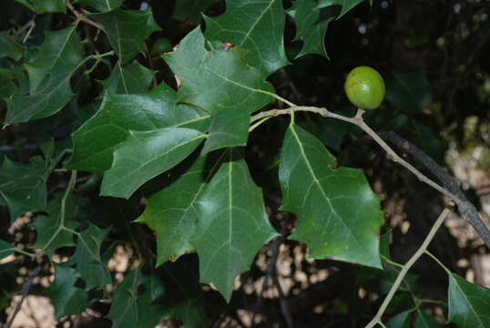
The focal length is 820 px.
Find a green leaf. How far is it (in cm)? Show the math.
Position in the image: (229, 225)
Edge pixels: (224, 296), (239, 154)
Apparent span = sqrt((239 - 224)**2 + (296 - 154)**2) = 143 px
Actual span ~ 6.0 cm
Distance = focal length * actual span / apparent span = 820 * 6.0 / 143 = 34.4 cm
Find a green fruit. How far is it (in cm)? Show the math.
Position in the image: (364, 87)
Edge pixels: (354, 68), (375, 107)
Apparent span = sqrt((375 - 354)**2 + (107 - 68)**2) = 44 px
Actual span ~ 2.0 cm
Distance = focal length * actual span / apparent span = 820 * 2.0 / 44 = 37.3 cm
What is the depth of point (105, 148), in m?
0.370
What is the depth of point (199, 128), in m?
0.362
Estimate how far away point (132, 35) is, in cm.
40.8
